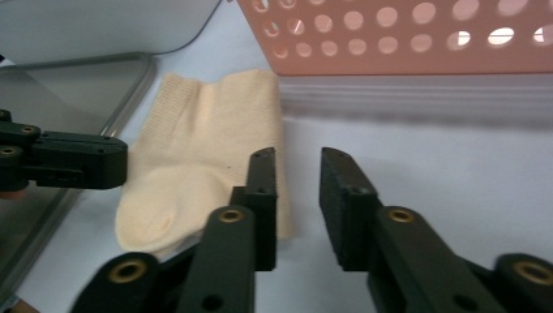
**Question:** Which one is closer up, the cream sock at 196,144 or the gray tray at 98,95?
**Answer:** The cream sock

